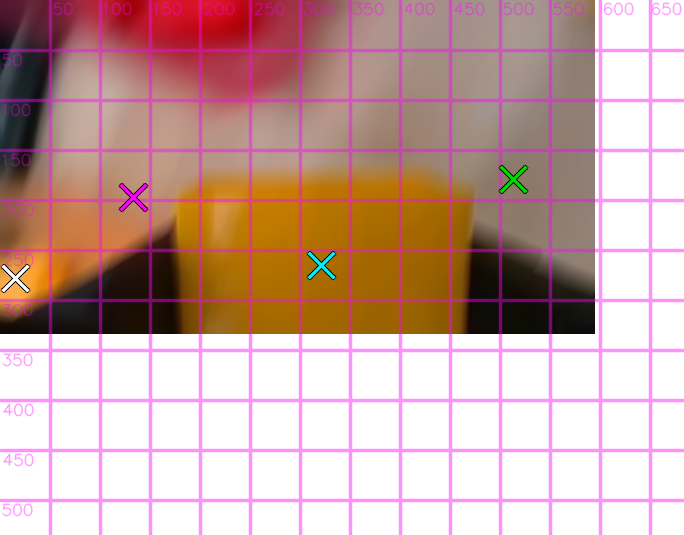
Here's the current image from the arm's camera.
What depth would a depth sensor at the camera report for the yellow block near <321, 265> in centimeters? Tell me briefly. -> Looks like 7.4 centimetres.
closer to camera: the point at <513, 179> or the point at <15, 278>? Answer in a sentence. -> The point at <513, 179> is in front.
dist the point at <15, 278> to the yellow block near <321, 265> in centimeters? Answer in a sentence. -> It comes to 29.9 centimetres.
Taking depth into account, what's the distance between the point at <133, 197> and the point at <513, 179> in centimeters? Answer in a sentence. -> I'd say 24.8 centimetres.
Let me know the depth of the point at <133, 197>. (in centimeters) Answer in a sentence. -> Its depth is about 27.2 centimetres.
